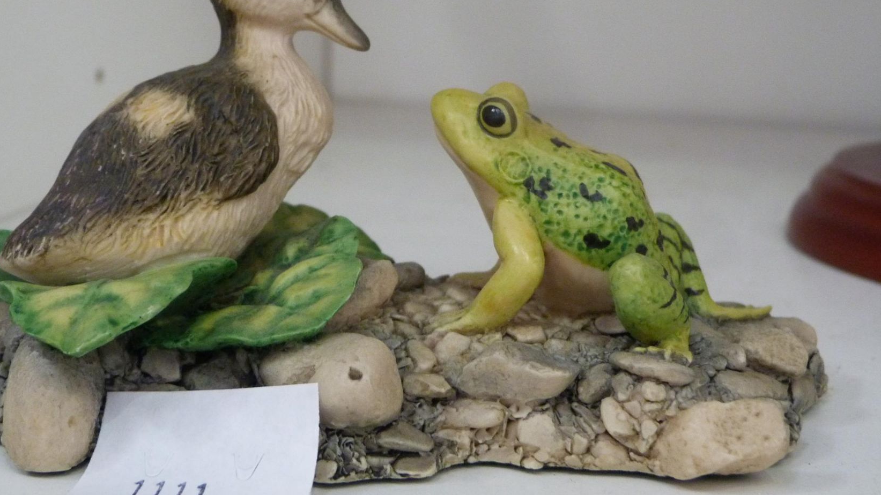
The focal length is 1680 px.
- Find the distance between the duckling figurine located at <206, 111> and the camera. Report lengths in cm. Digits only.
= 29.7
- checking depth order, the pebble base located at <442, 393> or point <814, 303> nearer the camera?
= pebble base located at <442, 393>
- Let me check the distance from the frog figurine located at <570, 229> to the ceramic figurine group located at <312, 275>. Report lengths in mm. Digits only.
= 48
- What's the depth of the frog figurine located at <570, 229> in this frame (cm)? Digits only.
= 30.5
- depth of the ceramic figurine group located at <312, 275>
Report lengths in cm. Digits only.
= 30.3
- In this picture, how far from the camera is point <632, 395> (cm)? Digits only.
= 29.5
